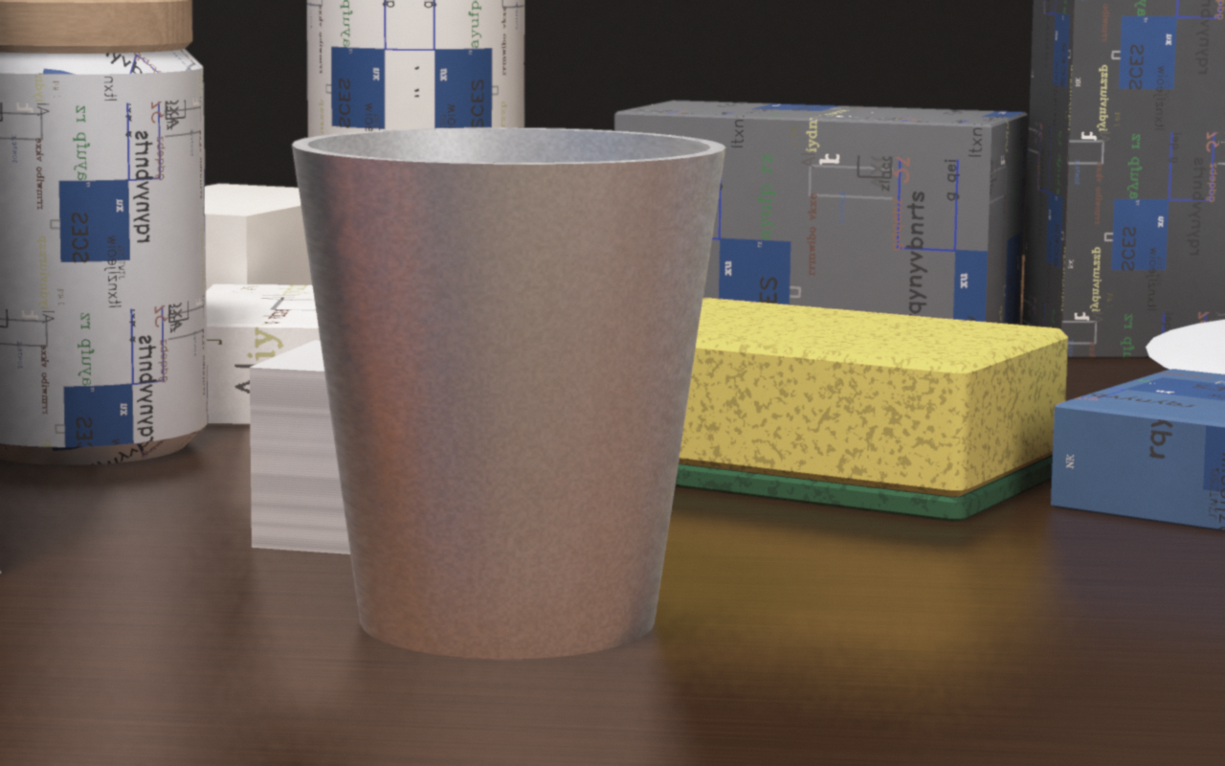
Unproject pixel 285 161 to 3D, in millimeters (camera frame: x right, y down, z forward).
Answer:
(-533, -361, 4523)

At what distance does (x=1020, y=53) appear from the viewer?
5.198 meters

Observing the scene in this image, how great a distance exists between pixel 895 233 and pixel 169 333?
0.283 metres

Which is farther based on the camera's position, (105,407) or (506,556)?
(105,407)

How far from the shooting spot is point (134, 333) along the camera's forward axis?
72.4 centimetres

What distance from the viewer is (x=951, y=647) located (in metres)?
0.557

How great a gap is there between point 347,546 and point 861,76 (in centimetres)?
447.3

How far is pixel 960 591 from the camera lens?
0.604 metres

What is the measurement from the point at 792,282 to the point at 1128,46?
0.135 m

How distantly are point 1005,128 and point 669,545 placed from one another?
0.326 metres

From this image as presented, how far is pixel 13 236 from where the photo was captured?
0.715 m

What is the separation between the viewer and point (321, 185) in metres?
0.536

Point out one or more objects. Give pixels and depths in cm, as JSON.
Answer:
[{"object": "sponge", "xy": [870, 409], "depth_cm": 67.8}, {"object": "cup", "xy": [507, 373], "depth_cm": 52.8}]

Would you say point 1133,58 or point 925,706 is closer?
point 925,706

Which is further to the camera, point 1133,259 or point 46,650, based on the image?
point 1133,259

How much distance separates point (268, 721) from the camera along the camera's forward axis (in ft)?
1.646

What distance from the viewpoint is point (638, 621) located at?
1.836 ft

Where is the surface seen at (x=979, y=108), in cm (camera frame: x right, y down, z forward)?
(68.5, -51.2, 517.2)
